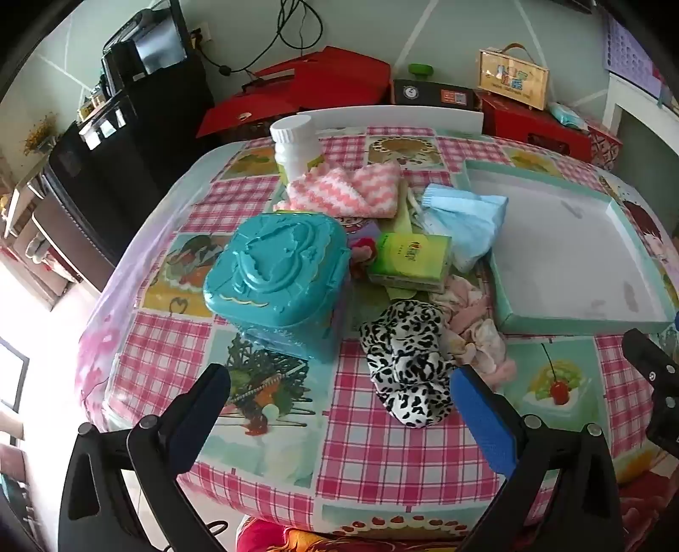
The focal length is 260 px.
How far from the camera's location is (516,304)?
18.8 centimetres

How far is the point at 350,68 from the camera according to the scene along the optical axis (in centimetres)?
43.2

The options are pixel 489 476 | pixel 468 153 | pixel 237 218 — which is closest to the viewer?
pixel 489 476

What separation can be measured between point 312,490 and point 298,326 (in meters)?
0.11

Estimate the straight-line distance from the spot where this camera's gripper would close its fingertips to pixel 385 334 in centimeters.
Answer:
4.8

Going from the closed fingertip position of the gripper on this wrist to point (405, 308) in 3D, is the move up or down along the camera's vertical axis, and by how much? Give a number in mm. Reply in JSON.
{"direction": "up", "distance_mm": 23}

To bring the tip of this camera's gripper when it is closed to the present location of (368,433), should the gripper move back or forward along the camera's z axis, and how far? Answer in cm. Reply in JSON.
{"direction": "forward", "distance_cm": 2.5}

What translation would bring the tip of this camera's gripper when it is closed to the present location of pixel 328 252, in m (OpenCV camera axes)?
(-0.005, -0.056, 0.011)

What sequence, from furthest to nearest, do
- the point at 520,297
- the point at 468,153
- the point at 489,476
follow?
the point at 468,153
the point at 520,297
the point at 489,476

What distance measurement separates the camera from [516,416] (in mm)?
64

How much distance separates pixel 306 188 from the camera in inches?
10.75

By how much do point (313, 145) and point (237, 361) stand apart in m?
0.24

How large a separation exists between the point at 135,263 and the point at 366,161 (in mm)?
375

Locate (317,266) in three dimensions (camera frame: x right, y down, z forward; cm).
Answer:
(-1.1, -1.3, 13.5)

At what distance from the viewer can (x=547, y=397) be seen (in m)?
0.14

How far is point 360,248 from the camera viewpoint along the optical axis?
0.656 ft

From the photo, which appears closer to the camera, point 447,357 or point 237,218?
point 447,357

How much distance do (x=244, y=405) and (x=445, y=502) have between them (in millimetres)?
162

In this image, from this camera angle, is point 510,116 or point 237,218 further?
point 510,116

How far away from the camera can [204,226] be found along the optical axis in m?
0.31

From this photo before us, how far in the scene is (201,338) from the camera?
218 millimetres

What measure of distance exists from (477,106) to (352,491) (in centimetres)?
65.7

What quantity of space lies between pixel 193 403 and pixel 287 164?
27.2 cm

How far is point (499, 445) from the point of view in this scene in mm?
61

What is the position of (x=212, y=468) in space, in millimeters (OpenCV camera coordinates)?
(-95, 133, 146)

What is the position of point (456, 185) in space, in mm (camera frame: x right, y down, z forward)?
(154, -139, 295)
